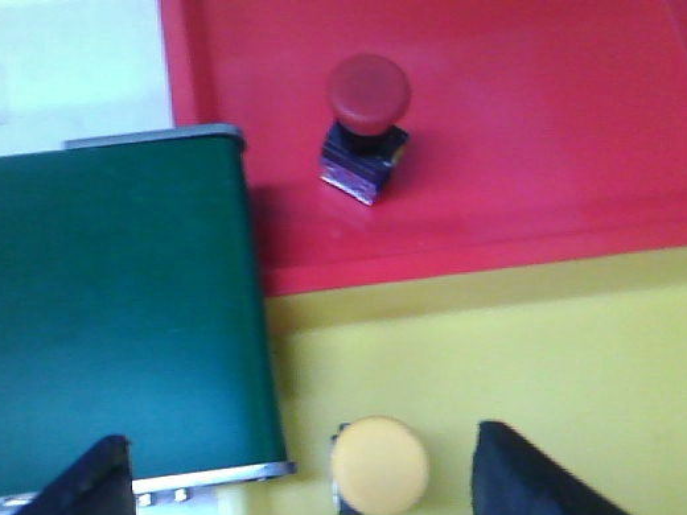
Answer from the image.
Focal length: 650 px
Q: lateral offset of the red button from the end effector's fingertips.
Answer:
3 centimetres to the right
To get my fingers lined up with the red tray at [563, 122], which way and how far do I move sideways?
Answer:
15 centimetres to the right
How much approach distance remains between the fingertips and the red button?
Answer:
Roughly 21 centimetres
how far ahead of the gripper tips is the red tray along its axis
Answer:
Roughly 30 centimetres
